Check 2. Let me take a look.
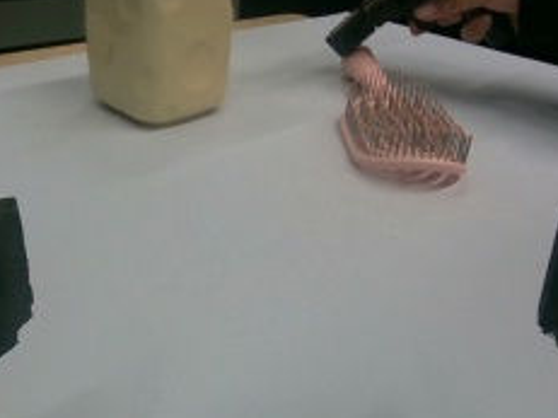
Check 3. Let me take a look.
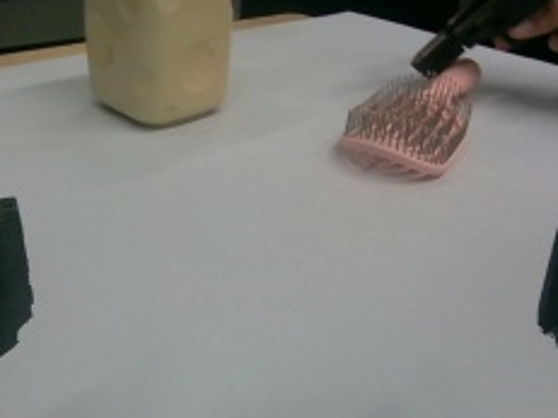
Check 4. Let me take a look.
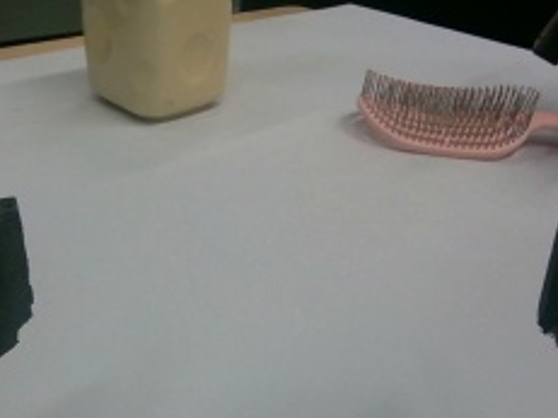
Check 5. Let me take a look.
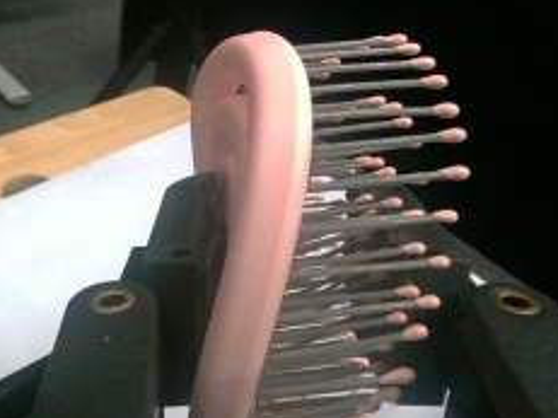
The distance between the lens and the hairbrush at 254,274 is 0.063 m.
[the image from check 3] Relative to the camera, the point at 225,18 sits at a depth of 0.354 m.
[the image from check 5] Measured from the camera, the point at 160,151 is 0.526 m away.
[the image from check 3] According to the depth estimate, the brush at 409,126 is 0.336 m from the camera.
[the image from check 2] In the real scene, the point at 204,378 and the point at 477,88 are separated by 0.432 m, point to point.
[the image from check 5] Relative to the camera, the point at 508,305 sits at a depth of 0.076 m.
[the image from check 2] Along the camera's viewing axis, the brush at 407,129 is 0.350 m out.
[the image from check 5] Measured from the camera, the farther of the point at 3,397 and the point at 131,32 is the point at 131,32.
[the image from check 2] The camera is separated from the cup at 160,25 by 0.317 m.
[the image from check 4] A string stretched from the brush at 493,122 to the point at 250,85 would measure 0.189 m.
